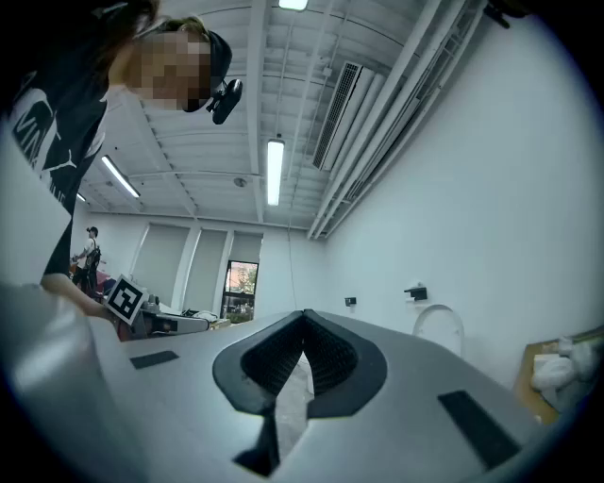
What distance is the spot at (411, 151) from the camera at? ~3.8 feet
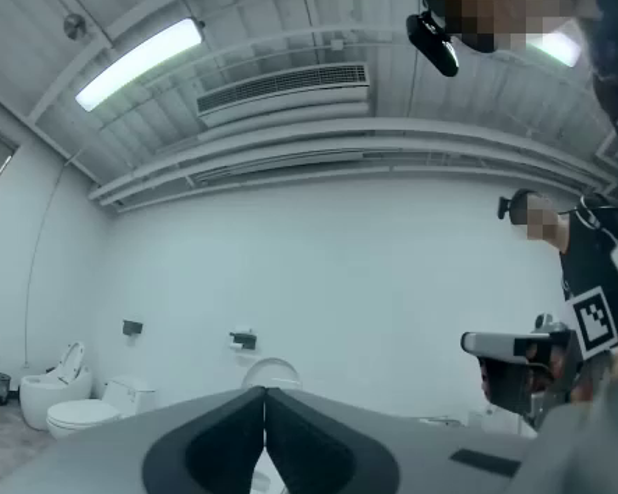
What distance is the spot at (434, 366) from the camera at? ~3.8 feet
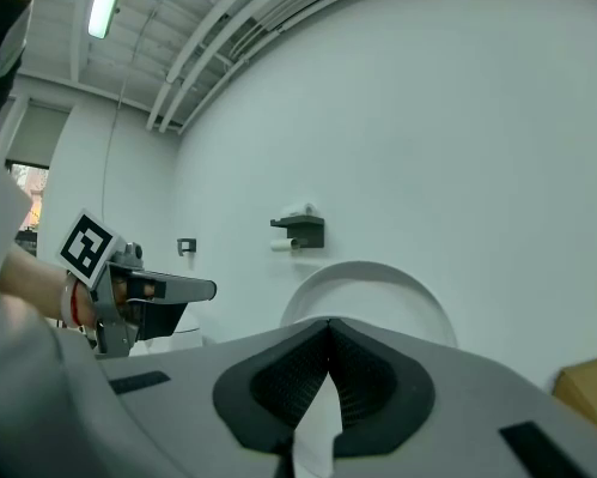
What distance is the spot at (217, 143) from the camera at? ~4.1 feet
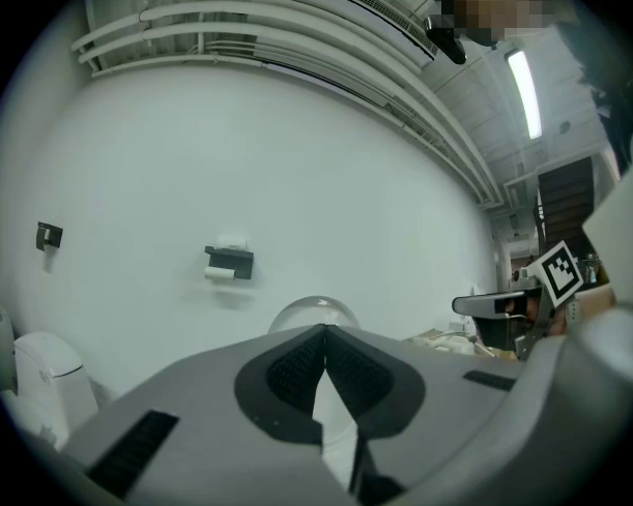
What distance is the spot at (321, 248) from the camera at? ~2.4 feet
